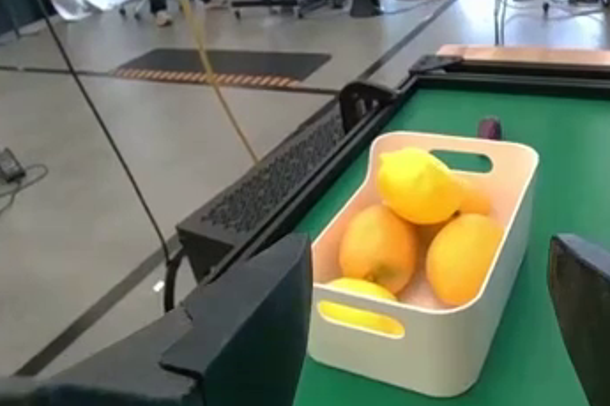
distance from fingertips to the orange fruit at pixel (379,249)?
A: 0.296 m
B: 0.098 m
C: 0.170 m
A
What distance is the yellow lemon at pixel (421,191) from the robot's fingertips?
A: 3.096 m
B: 0.648 m
C: 0.297 m
D: 1.417 m
C
